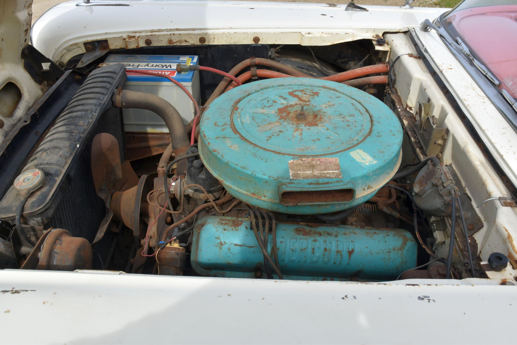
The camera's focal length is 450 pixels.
depth of the car battery
(Unit: metres) Use a full sentence.
The range from the camera to the car battery is 1.41 m.
For a 0.6 m opening, is the car battery narrow enough? (Y/N)
Y
The turquoise valve cover at (302, 250), length end to end? (Unit: metres) Use a full sentence.
The maximum extent of the turquoise valve cover at (302, 250) is roughly 0.50 m.
gripper aperture needed for the upper radiator hose? (Unit: metres) Use a full sentence.
The upper radiator hose is approximately 0.05 m in width.
